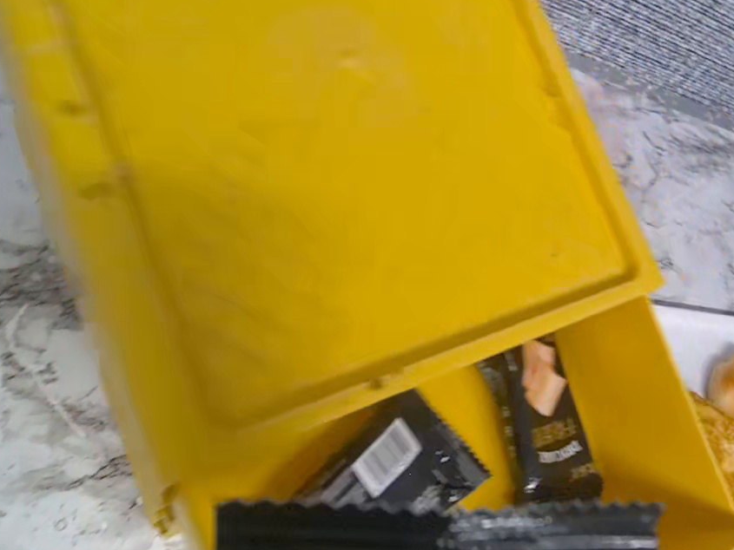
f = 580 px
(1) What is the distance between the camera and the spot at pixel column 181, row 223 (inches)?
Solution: I'd say 6.3 inches.
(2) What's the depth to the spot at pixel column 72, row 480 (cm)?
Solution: 31.4 centimeters.
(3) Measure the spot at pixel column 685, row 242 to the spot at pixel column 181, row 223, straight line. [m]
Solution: Roughly 0.543 meters.
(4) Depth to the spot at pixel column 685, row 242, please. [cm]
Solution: It's 56.6 centimeters away.
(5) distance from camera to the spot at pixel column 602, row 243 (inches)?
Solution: Approximately 8.4 inches.
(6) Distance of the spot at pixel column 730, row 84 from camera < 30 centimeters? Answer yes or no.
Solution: no
